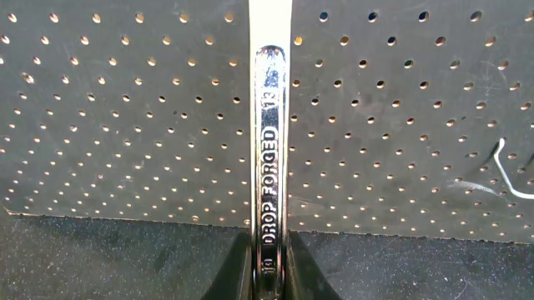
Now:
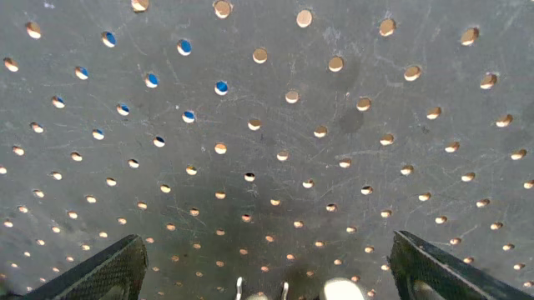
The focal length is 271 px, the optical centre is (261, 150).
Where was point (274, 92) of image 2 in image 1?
out of view
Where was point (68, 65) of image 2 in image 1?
out of view
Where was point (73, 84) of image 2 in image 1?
out of view
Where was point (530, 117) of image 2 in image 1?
out of view
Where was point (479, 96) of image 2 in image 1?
out of view
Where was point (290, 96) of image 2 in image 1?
out of view
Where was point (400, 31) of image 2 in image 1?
out of view
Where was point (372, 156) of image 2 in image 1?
out of view
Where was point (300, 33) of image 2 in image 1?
out of view
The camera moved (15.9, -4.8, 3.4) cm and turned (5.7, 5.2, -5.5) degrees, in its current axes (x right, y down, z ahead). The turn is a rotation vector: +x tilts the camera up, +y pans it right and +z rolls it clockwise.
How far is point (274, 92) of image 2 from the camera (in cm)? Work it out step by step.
Match in image 1: out of view, so can't triangulate
Estimated depth ≈ 10.1 cm
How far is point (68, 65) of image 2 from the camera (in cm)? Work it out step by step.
Match in image 1: out of view, so can't triangulate
Estimated depth ≈ 10.1 cm
